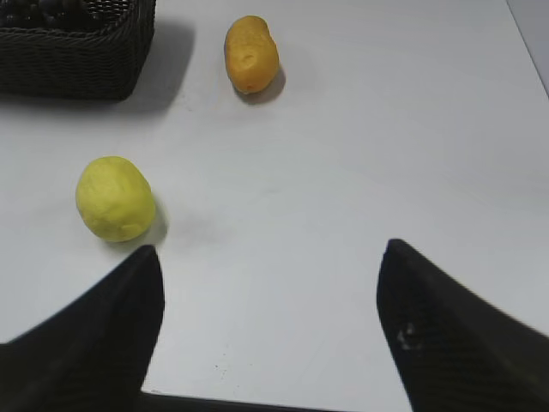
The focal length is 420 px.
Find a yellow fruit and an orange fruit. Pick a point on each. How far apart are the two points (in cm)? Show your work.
Yellow fruit: pixel (116, 198), depth ≈ 35.6 cm
Orange fruit: pixel (251, 53), depth ≈ 48.3 cm
Offset across the image ≈ 19.5 cm
Depth offset = 48.3 − 35.6 = 12.7 cm
Total distance = √(offset across the image² + depth offset²) = √(19.5² + 12.7²) = 23.3 cm
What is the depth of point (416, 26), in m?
0.60
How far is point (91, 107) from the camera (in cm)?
51.0
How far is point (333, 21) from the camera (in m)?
0.61
